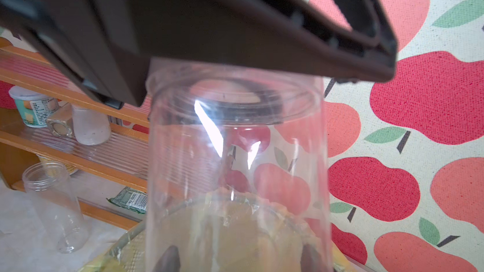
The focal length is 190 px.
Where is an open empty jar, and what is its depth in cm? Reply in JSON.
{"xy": [54, 204], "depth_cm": 33.9}
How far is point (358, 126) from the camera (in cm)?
42.2
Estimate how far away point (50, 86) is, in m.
0.301
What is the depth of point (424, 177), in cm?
40.3
